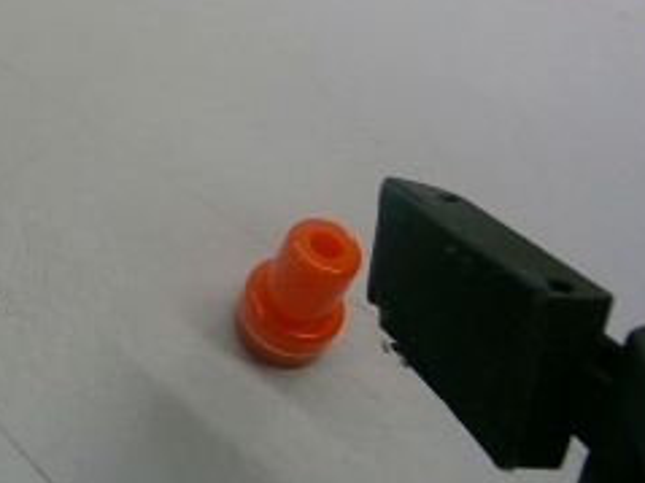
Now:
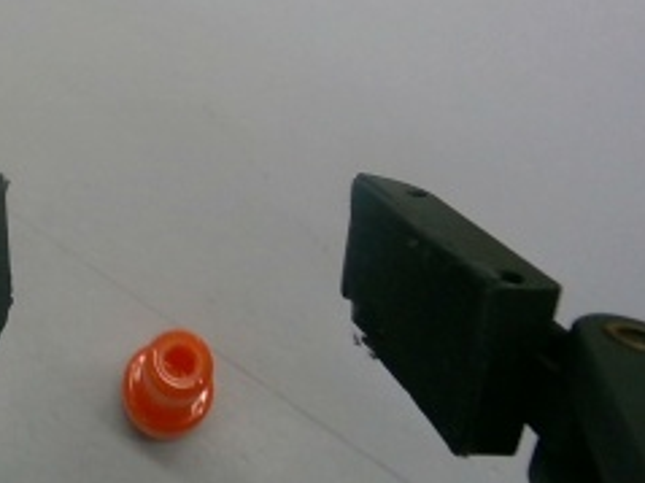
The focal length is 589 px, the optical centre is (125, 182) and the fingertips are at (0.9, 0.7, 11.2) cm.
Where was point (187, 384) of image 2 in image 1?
[335, 268]
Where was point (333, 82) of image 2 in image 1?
[441, 75]
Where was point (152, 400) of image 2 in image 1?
[282, 304]
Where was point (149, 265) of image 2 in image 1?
[261, 203]
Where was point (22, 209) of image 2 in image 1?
[126, 140]
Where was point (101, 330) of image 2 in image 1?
[211, 255]
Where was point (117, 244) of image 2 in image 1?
[226, 181]
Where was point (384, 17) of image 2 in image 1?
[489, 30]
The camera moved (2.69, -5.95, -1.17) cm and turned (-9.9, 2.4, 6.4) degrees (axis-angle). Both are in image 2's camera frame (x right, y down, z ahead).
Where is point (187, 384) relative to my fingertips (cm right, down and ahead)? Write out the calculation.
Same point in image 1: (335, 268)
Lens distortion: small
Corrected for the turn = (335, 268) rotated by (9.9, -2.4, -6.4) degrees = (309, 143)
Shift in y = 143 - 384 = -241 px
Pixels from centre = 143 - 182 = -39 px
Depth = (focal length * move down - pixels from centre * move ahead) / shift = (589 * (-5.95) - (-39) * (-1.17)) / (-241) = (-3504.55 - 45.63) / (-241) = -3550.18 / (-241) = 14.7 cm
Right of the camera = (x - centre x) * depth / focal length = (187 - 125) * 14.7 / 589 = 1.5 cm
Down from the camera = (y - centre y) * depth / focal length = (384 - 182) * 14.7 / 589 = 5.0 cm
From the fingertips = (right, down, depth) - fingertips = (1.5, 5.0, 14.7) - (0.9, 0.7, 11.2) = (0.6, 4.3, 3.5) cm
Between the fingers? no
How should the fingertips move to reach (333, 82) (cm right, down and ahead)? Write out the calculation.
Same point in image 1: (441, 75)
Lens distortion: small
Corrected for the turn = (441, 75) rotated by (9.9, -2.4, -6.4) degrees = (406, -66)
Shift in y = -66 - 82 = -148 px
Pixels from centre = -66 - 182 = -248 px
Depth = (focal length * move down - pixels from centre * move ahead) / shift = (589 * (-5.95) - (-248) * (-1.17)) / (-148) = (-3504.55 - 290.16) / (-148) = -3794.71 / (-148) = 25.6 cm
Right of the camera = (x - centre x) * depth / focal length = (333 - 125) * 25.6 / 589 = 9.0 cm
Down from the camera = (y - centre y) * depth / focal length = (82 - 182) * 25.6 / 589 = -4.3 cm
From the fingertips = (right, down, depth) - fingertips = (9.0, -4.3, 25.6) - (0.9, 0.7, 11.2) = (8.1, -5.0, 14.4) cm
Between the fingers? no
